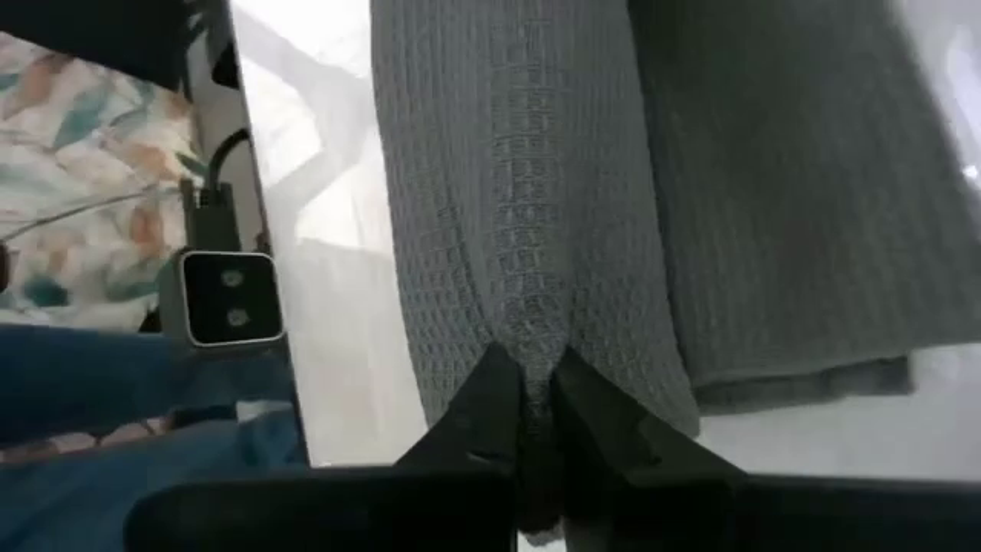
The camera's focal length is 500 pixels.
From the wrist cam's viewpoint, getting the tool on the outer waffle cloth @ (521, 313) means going up.
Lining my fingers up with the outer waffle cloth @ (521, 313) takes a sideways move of 0.004 meters to the left.
